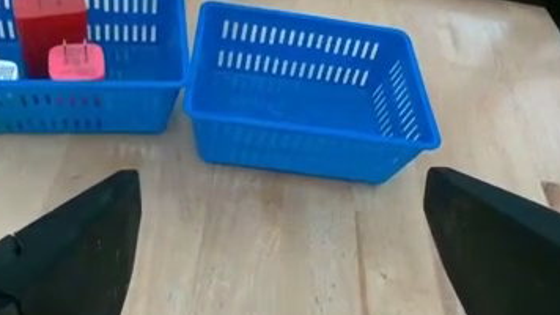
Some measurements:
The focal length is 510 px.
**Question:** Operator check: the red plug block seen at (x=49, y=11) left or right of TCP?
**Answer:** left

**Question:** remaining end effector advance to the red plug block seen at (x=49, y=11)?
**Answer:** 0.230 metres

